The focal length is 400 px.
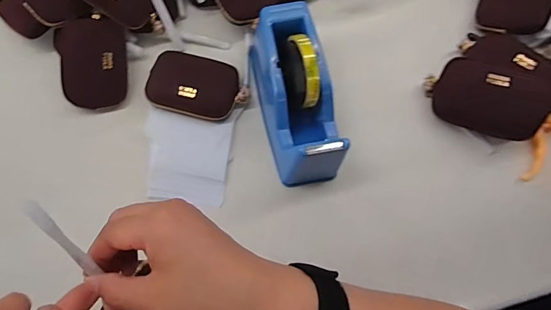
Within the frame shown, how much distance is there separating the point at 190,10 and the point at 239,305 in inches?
18.05

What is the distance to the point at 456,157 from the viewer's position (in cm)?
55.4

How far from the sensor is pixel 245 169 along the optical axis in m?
0.506

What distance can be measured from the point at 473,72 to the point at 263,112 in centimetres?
25.8

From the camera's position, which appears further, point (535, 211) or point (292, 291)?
point (535, 211)

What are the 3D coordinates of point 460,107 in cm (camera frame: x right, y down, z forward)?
(22.0, -5.9, 53.2)

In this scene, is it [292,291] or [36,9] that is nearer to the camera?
[292,291]

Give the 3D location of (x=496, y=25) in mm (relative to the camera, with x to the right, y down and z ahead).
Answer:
(289, -175, 587)

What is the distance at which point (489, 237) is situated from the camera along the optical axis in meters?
0.532

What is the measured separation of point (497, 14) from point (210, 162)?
434 millimetres

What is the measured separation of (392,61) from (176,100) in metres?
0.297

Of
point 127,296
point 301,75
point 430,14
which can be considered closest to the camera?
point 127,296

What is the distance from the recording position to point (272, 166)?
0.514m

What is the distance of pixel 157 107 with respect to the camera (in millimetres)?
511

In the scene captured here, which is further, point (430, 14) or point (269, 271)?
point (430, 14)

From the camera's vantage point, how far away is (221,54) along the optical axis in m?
0.549

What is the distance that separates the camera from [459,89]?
1.741ft

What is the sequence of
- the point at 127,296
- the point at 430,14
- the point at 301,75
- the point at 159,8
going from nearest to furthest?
the point at 127,296 → the point at 301,75 → the point at 159,8 → the point at 430,14

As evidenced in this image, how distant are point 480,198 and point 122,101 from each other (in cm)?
46.7

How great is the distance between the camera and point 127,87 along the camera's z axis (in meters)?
0.511

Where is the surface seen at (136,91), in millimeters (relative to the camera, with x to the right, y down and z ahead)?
(-187, -85, 511)

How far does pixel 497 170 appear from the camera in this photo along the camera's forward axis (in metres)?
0.546

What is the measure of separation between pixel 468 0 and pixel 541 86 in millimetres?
174
